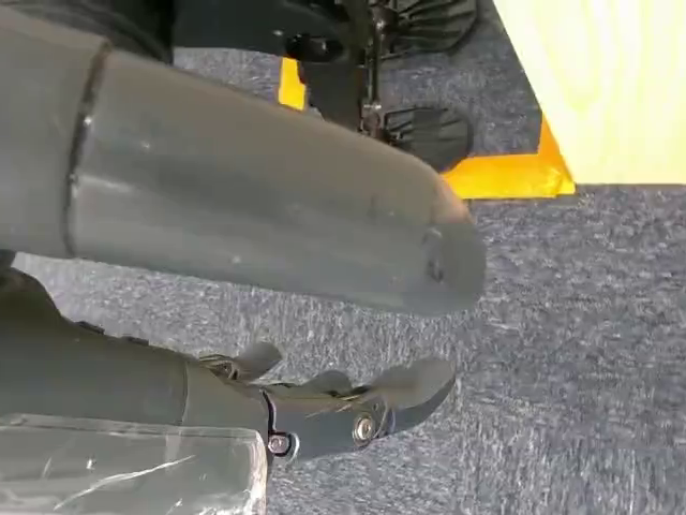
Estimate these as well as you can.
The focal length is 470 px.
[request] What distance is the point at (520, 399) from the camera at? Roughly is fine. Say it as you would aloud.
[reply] Sixty-two centimetres.
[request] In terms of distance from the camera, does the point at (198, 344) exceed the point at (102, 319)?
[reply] No.
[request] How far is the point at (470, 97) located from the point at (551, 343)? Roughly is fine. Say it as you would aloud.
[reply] Thirty-seven centimetres.
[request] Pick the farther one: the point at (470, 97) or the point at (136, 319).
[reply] The point at (136, 319).
